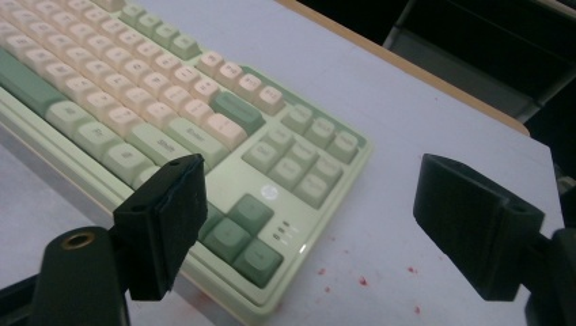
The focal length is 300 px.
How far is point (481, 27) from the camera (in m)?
1.339
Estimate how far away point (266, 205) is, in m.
0.170
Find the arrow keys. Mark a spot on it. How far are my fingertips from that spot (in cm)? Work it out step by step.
Where the fingertips would meet: pixel (310, 180), depth: about 11.2 cm
Arrow keys: pixel (238, 235), depth: about 14.8 cm
Ahead = object depth - fingertip depth = 14.8 - 11.2 = 3.6 cm
Right of the fingertips: about -3.3 cm
Down from the fingertips: about 3.0 cm
Total distance = sqrt(ahead^2 + right^2 + down^2) = sqrt(3.6^2 + (-3.3)^2 + 3.0^2) = 5.7 cm
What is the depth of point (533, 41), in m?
1.278
